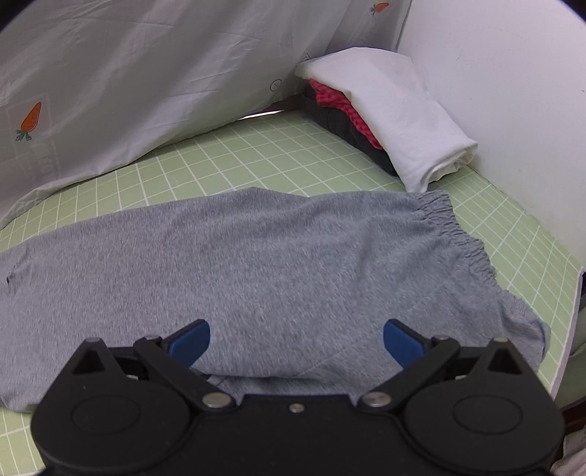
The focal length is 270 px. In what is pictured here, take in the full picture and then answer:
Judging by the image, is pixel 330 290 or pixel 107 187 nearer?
pixel 330 290

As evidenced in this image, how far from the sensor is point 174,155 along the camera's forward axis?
39.8 centimetres

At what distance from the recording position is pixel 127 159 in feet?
1.209

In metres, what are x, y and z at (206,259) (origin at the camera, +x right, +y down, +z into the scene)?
(-0.092, 0.006, 0.264)

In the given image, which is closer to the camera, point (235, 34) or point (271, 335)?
point (271, 335)

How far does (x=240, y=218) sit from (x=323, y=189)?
12.7cm

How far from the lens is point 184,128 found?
394mm

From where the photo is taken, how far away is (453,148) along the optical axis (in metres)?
0.353

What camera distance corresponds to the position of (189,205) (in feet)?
1.016

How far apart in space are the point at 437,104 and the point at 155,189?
21.80 inches

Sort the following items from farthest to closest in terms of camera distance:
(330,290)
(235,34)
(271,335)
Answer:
1. (235,34)
2. (330,290)
3. (271,335)

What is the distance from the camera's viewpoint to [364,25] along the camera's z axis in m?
0.430

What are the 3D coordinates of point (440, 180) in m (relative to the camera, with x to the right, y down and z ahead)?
(0.250, -0.129, 0.426)

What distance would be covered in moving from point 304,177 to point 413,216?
0.162 m

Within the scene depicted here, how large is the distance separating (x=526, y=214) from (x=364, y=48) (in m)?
0.467

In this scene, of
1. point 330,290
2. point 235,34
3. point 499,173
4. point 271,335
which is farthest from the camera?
point 499,173

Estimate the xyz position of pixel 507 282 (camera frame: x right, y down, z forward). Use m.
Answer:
(0.278, 0.039, 0.286)

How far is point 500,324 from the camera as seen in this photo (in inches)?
8.39

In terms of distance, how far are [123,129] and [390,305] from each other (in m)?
0.454

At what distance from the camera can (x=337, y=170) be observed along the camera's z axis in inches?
15.74

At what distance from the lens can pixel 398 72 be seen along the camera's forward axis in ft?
1.401

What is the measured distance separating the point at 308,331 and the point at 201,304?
9.1 centimetres

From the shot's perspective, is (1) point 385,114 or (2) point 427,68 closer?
(1) point 385,114
